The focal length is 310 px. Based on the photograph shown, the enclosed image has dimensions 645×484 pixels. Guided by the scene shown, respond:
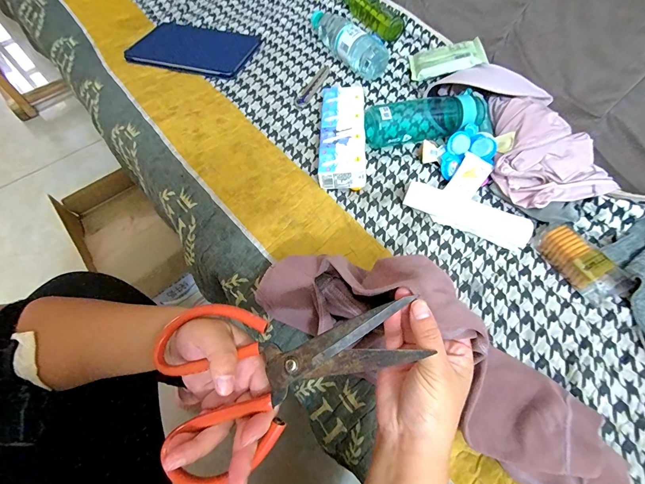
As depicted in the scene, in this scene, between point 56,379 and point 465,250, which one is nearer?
point 56,379

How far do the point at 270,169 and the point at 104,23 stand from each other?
0.647 m

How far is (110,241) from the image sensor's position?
0.699 meters

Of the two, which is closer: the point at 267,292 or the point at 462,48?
the point at 267,292

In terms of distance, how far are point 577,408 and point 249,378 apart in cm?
36.7

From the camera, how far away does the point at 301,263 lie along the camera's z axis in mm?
360

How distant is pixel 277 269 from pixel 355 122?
29.8 centimetres

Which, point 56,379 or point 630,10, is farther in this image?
point 630,10

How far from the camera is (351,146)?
1.626 feet

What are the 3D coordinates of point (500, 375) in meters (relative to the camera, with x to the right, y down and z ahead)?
(0.215, 0.160, 0.376)

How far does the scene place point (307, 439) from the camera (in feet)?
2.299

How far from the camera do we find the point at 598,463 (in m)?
0.317

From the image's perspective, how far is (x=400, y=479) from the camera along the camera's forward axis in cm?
22.5

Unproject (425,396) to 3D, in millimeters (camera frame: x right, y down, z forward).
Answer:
(74, 111, 224)

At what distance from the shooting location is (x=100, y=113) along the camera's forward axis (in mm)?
633

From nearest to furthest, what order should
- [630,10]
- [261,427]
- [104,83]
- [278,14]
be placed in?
[261,427] < [630,10] < [104,83] < [278,14]

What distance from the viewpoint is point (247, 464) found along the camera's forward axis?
8.36 inches

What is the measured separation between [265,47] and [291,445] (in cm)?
89.1

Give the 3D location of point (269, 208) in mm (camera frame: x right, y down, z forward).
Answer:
(-81, -52, 477)

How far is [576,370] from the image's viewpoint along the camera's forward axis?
0.385 m

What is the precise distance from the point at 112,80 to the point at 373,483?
778mm

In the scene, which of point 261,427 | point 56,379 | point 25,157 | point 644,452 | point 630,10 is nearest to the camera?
point 261,427

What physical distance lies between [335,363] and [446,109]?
0.519m
